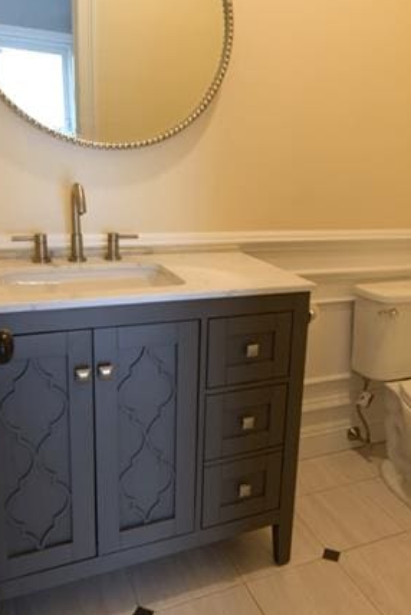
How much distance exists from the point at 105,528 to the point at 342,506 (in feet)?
3.09

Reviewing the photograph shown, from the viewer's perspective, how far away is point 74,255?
1706 millimetres

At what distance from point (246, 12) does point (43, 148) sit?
30.7 inches

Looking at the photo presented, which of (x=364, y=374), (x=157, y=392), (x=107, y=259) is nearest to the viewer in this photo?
(x=157, y=392)

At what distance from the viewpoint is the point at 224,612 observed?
1611mm

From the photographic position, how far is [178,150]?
1.81m

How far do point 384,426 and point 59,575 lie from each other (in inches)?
58.7

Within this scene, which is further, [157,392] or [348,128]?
[348,128]

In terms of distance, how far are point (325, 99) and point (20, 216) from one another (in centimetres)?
111

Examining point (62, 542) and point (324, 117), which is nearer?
point (62, 542)

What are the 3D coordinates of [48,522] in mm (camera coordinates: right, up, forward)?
(-386, -533, 1469)

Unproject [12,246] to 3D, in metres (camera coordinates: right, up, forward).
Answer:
(-0.55, 0.18, 1.68)

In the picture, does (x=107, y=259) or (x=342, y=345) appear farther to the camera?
(x=342, y=345)

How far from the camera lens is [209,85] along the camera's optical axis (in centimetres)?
177

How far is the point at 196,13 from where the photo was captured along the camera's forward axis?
1.71 metres

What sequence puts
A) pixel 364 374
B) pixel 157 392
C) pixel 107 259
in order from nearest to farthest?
pixel 157 392 < pixel 107 259 < pixel 364 374

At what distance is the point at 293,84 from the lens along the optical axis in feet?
6.28

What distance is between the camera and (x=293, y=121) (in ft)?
6.40

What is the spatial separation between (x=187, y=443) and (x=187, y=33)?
1.22m

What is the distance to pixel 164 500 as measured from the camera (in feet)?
5.19

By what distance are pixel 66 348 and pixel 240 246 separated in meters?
0.82

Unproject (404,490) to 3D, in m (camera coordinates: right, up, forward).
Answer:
(0.76, -0.70, 2.12)

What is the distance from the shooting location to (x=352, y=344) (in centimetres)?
227
